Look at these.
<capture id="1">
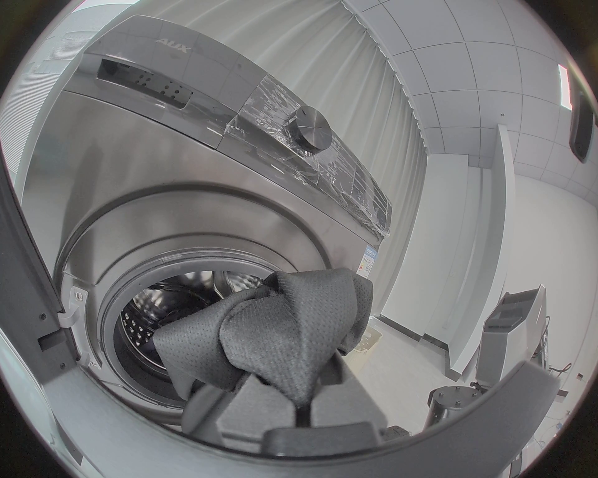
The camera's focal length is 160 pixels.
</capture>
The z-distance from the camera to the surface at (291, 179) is 0.6 feet.
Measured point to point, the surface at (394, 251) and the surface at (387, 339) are 3.5 feet apart.
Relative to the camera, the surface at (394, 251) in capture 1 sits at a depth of 6.1 feet.
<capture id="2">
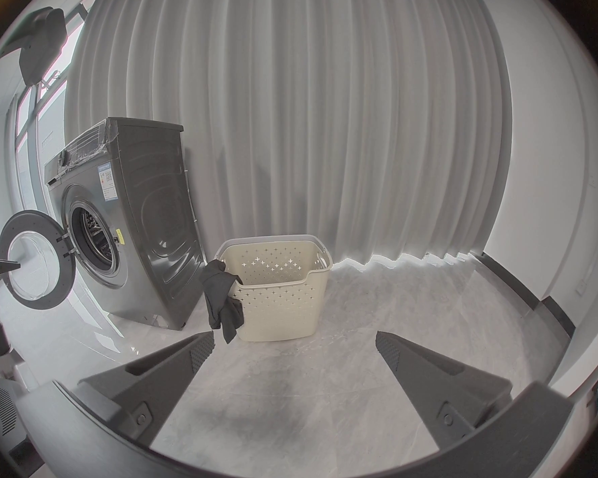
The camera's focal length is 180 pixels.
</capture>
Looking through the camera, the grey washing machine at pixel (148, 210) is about 1.5 feet away.
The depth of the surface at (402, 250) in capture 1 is 6.7 feet.
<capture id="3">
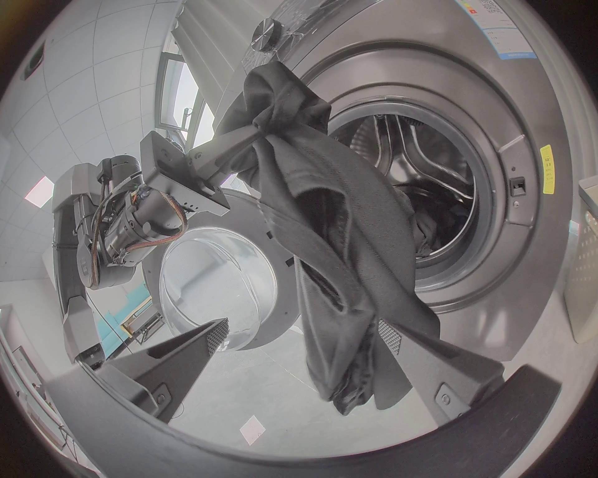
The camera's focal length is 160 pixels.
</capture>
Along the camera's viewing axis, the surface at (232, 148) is 0.4 feet out.
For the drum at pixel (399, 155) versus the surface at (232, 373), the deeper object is the surface at (232, 373).
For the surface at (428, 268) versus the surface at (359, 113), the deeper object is the surface at (428, 268).
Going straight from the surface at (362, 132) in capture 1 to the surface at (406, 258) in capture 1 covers 6.2 feet.
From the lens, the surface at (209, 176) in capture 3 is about 0.4 feet away.
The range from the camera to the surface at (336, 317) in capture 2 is 2.5 feet.
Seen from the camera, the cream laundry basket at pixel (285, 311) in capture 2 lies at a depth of 1.9 feet.
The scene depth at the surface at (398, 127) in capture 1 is 4.4 feet.
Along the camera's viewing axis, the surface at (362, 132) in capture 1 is 3.3 feet out.
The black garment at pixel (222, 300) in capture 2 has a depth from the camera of 1.4 feet.
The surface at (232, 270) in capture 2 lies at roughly 2.3 feet from the camera.
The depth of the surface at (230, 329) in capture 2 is 1.5 feet.
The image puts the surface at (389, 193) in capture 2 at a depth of 3.1 feet.
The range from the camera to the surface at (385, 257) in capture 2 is 4.0 feet.
